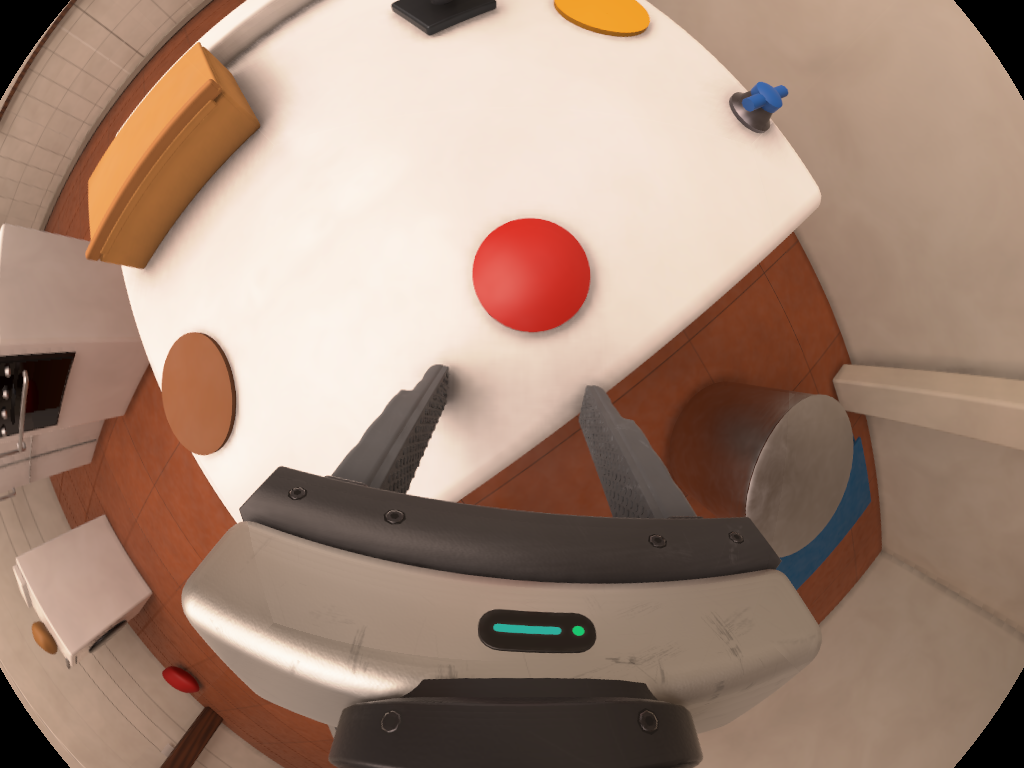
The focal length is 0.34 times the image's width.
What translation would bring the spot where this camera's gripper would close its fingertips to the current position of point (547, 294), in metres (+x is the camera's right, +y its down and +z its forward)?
(0.018, -0.057, -0.013)

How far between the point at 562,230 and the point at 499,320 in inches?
2.64

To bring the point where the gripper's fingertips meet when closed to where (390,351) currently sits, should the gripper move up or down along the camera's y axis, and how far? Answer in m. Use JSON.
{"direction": "up", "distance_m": 0.026}

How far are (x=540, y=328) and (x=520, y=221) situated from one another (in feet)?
0.217

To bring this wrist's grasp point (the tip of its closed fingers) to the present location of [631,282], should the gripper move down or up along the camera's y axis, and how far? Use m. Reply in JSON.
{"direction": "up", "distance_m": 0.070}

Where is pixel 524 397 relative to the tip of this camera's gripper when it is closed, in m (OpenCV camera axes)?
(0.005, 0.002, 0.005)

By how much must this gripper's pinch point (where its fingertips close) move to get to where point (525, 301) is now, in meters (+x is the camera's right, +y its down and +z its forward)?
(0.005, -0.053, -0.012)

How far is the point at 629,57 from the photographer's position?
19.1cm

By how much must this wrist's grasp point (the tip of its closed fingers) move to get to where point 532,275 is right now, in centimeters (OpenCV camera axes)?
(0.9, -6.8, -1.5)

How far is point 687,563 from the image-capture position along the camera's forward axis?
0.064m

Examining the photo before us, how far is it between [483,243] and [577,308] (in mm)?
67

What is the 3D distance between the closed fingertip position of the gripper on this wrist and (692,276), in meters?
0.143

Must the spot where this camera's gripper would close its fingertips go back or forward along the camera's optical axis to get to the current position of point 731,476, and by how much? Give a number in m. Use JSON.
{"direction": "forward", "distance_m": 0.524}

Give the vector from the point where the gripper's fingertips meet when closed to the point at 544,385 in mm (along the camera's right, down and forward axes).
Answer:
(18, -5, 5)

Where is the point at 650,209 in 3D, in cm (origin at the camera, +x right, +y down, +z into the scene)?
(9.3, -11.7, 20.5)

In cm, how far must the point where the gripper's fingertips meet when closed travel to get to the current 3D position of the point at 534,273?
7.1

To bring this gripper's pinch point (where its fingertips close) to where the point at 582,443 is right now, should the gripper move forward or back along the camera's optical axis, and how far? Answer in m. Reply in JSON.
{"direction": "forward", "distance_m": 0.881}

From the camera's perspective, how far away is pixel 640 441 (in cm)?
14.2

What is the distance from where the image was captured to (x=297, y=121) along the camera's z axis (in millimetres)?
189

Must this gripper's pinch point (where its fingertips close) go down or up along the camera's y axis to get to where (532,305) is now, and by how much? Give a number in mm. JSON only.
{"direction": "up", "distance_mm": 50}
